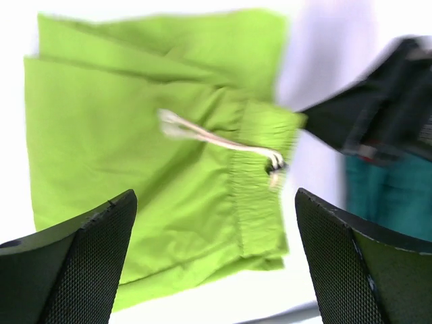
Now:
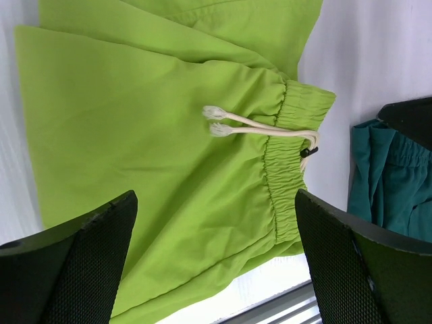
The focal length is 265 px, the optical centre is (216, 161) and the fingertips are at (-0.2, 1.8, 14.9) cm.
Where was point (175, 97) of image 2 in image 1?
[144, 112]
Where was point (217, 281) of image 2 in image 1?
[175, 282]
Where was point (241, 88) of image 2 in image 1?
[203, 105]
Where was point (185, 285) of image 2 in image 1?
[143, 279]
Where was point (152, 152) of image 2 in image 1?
[121, 157]
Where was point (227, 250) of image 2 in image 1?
[186, 253]
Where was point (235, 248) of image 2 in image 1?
[195, 252]
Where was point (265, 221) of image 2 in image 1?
[227, 228]
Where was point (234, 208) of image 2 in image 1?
[198, 214]
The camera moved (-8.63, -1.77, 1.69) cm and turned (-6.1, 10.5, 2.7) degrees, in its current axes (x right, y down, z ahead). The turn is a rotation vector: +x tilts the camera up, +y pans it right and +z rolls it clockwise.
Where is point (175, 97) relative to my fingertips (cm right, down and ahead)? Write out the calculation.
Same point in image 1: (144, 112)
Lens distortion: small
With the camera's turn undone = (144, 112) rotated by (6.1, -10.5, -2.7) degrees = (82, 82)
Parallax in x = 82 - 175 = -93 px
Pixels from centre = 82 - 216 = -134 px
Depth = (focal length * move right - pixels from centre * move ahead) / parallax = (265 * (-8.63) - (-134) * 1.69) / (-93) = (-2286.95 - (-226.46)) / (-93) = -2060.49 / (-93) = 22.2 cm
Right of the camera = (x - centre x) * depth / focal length = (175 - 216) * 22.2 / 265 = -3.4 cm
Down from the camera = (y - centre y) * depth / focal length = (97 - 161) * 22.2 / 265 = -5.4 cm
Offset = (right, down, depth) - fingertips = (-3.4, -5.4, 22.2) - (-0.2, 1.8, 14.9) = (-3.2, -7.2, 7.3) cm
Between the fingers? no
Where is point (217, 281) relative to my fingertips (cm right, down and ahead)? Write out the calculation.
Same point in image 1: (175, 282)
Lens distortion: small
With the camera's turn undone = (175, 282) rotated by (6.1, -10.5, -2.7) degrees = (131, 257)
Parallax in x = 131 - 217 = -86 px
Pixels from centre = 131 - 216 = -85 px
Depth = (focal length * move right - pixels from centre * move ahead) / parallax = (265 * (-8.63) - (-85) * 1.69) / (-86) = (-2286.95 - (-143.65)) / (-86) = -2143.3 / (-86) = 24.9 cm
Right of the camera = (x - centre x) * depth / focal length = (217 - 216) * 24.9 / 265 = 0.1 cm
Down from the camera = (y - centre y) * depth / focal length = (281 - 161) * 24.9 / 265 = 11.3 cm
Offset = (right, down, depth) - fingertips = (0.1, 11.3, 24.9) - (-0.2, 1.8, 14.9) = (0.3, 9.5, 10.0) cm
Between the fingers? no
